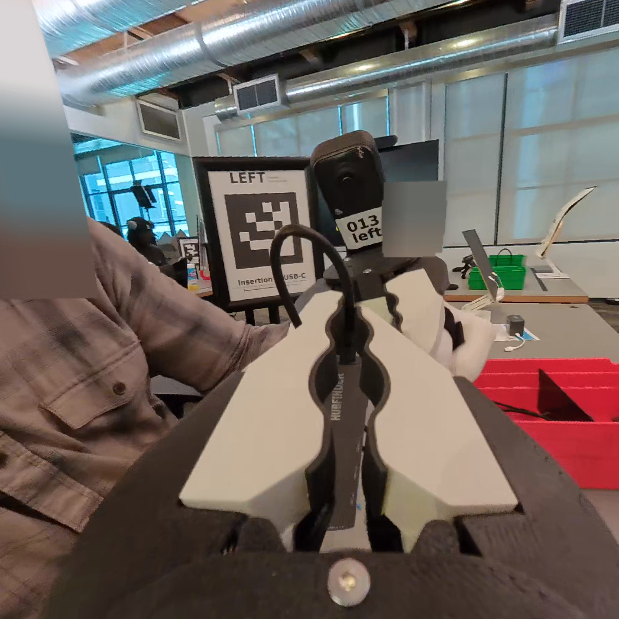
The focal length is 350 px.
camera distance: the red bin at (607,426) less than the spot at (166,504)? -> No
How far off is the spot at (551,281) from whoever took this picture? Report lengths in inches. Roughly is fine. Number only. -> 76
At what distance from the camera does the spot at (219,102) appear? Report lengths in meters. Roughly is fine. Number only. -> 5.28
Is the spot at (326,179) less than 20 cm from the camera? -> No
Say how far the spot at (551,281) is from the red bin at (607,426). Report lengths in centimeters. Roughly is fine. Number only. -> 195
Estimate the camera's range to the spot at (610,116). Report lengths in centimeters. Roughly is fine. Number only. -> 383
